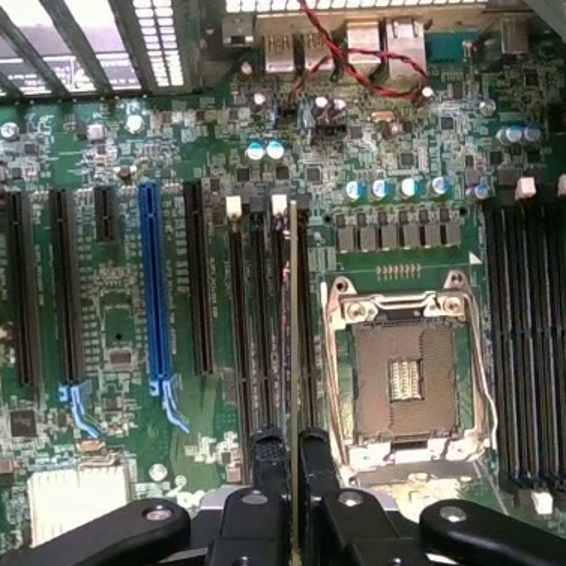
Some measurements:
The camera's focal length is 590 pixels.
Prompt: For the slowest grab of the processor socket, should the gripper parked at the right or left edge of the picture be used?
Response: left

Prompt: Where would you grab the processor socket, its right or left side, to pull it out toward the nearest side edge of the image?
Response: right

